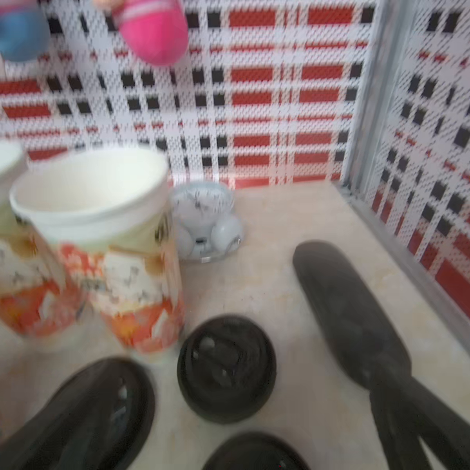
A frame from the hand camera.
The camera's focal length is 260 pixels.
<question>Along the camera's axes, how far is it from the black lid at (x=227, y=358) to the white alarm clock at (x=209, y=234) in each of left/right, up/down and forward/back?</question>
<answer>2.7 centimeters left / 10.2 centimeters up / 10.2 centimeters forward</answer>
<question>Is the black lid slimmer than 4 centimeters? Yes or no?</question>
<answer>No</answer>
